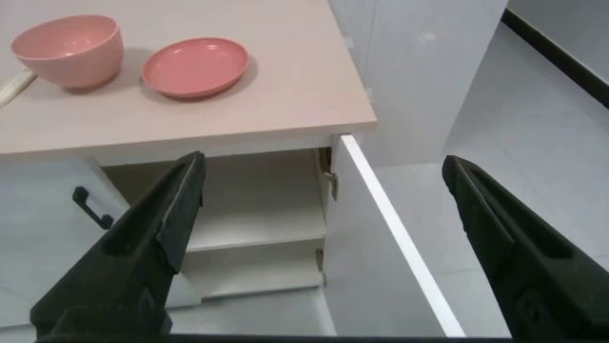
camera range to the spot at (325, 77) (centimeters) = 52.7
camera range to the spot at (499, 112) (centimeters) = 164.4
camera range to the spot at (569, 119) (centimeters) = 161.4
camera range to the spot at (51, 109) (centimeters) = 45.8
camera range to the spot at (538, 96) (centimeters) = 172.1
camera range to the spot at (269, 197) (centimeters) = 81.6
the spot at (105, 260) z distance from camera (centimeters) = 7.3
